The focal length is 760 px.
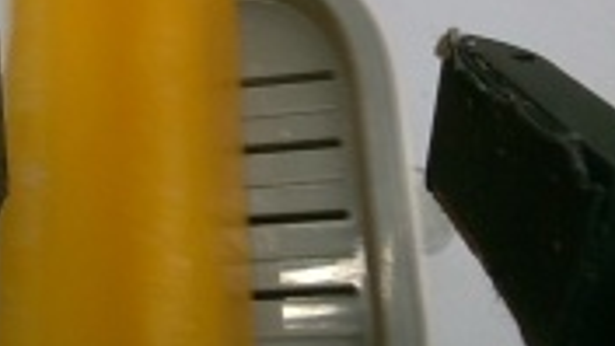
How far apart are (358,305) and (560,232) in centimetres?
8.5

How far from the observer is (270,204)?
173 mm

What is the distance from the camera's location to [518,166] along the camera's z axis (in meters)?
0.094

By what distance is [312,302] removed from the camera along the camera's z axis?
168 millimetres

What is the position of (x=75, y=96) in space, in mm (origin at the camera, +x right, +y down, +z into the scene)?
(-43, -14, 135)

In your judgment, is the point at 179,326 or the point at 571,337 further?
the point at 179,326

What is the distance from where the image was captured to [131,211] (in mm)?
122

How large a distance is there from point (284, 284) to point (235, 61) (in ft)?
0.171

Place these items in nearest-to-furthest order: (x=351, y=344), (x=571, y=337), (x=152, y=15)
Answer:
(x=571, y=337) → (x=152, y=15) → (x=351, y=344)

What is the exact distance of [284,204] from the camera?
0.566 ft

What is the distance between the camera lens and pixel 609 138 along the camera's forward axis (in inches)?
3.34

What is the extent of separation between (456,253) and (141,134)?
0.390 feet

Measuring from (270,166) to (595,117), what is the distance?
9.4cm

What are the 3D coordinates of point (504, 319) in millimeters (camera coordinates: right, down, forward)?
(51, 39, 221)

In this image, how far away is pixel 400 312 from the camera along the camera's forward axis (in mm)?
160

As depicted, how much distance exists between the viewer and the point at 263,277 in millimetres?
169

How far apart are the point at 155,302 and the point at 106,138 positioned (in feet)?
0.105

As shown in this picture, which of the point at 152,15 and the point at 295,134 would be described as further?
the point at 295,134

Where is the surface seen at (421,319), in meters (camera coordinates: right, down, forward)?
(0.021, 0.029, 0.159)

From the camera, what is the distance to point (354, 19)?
0.171 meters

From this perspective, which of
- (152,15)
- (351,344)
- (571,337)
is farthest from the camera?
(351,344)

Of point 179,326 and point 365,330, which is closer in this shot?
point 179,326

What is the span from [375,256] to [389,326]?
0.014 meters
